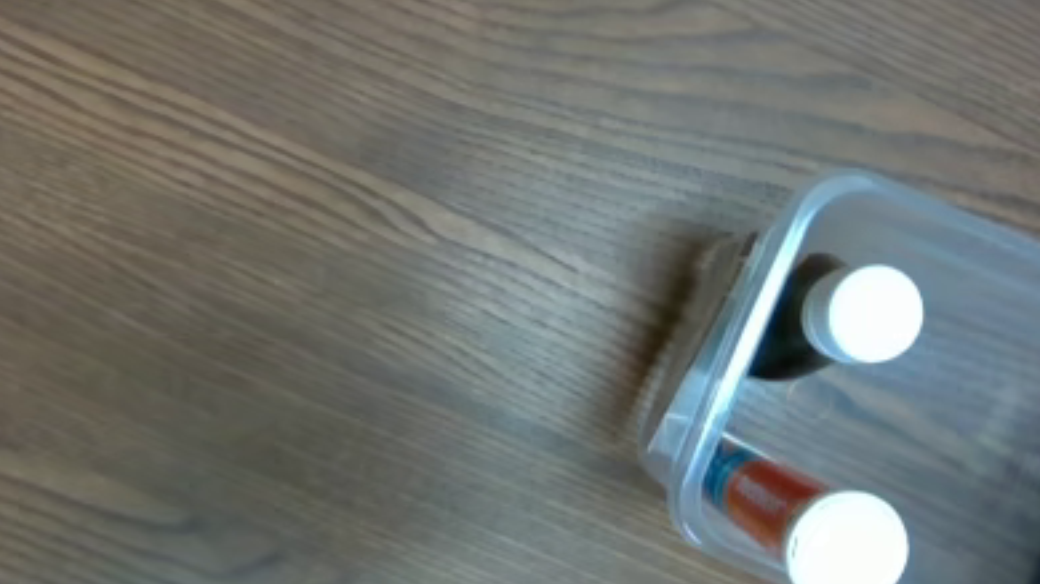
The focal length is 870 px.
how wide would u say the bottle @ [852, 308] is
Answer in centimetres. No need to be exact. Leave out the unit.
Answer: 3
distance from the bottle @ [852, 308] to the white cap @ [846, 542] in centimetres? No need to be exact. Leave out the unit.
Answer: 7
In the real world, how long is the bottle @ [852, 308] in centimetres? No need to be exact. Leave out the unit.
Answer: 5
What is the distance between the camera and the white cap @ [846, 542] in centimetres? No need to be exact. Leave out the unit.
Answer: 24
